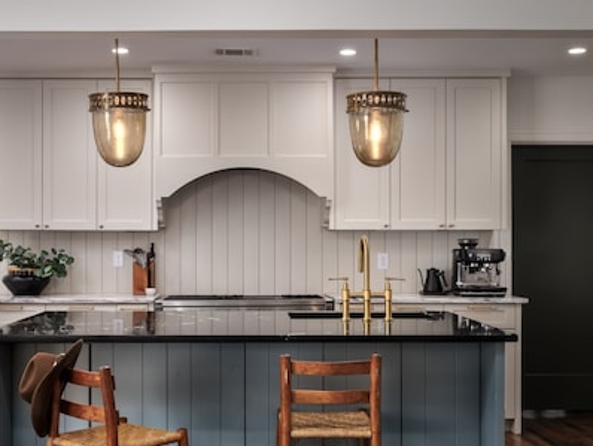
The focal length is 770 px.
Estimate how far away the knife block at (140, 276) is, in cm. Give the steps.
Opposite edges: (139, 263), (139, 296)
Physical size ≈ 23.6 cm
Size in the image = 296 - 263 = 33 px
Distance from the camera = focal length × physical size / size in the image = 770 × 23.6 / 33 = 550.7 cm
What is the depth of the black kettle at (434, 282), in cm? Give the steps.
Opposite edges: (420, 281), (446, 281)
Physical size ≈ 18.9 cm
Size in the image = 446 - 420 = 26 px
Distance from the camera = focal length × physical size / size in the image = 770 × 18.9 / 26 = 559.7 cm
